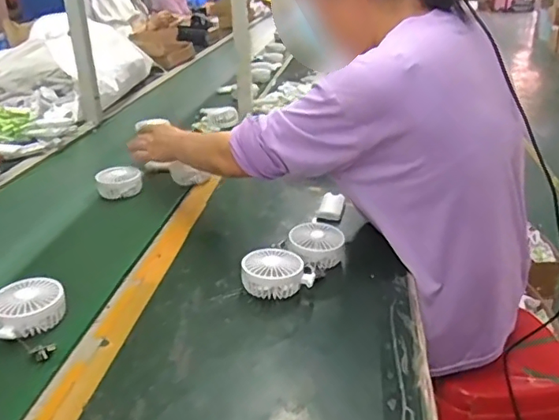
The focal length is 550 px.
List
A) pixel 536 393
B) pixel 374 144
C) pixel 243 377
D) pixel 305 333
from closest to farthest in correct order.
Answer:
pixel 243 377
pixel 305 333
pixel 374 144
pixel 536 393

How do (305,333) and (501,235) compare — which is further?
(501,235)

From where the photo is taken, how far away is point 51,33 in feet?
6.830

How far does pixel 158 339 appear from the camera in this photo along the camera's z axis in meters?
0.694

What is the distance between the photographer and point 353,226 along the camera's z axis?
0.963 m

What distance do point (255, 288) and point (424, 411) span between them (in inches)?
11.20

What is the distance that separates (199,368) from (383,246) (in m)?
0.361

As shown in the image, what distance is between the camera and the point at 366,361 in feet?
2.190

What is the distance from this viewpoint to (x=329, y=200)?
3.341 feet

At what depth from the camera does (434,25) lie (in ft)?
2.596

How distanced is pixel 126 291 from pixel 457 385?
581 millimetres

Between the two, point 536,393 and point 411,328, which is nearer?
point 411,328

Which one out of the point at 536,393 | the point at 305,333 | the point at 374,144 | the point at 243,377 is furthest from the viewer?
the point at 536,393

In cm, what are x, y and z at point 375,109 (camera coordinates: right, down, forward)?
(14.1, -14.7, 79.8)

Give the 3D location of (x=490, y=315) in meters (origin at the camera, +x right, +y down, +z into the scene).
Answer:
(0.357, 0.178, 0.913)

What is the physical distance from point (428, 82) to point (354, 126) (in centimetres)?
12.2

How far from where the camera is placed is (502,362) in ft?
3.083

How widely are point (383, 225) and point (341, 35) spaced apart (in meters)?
0.325

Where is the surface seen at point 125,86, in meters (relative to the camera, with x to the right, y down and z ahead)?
(-0.522, -0.420, 1.888)

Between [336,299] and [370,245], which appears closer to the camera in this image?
[336,299]

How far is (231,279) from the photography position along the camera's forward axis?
2.676 feet

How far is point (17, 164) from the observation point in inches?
49.86

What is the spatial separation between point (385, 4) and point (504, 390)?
0.674 metres
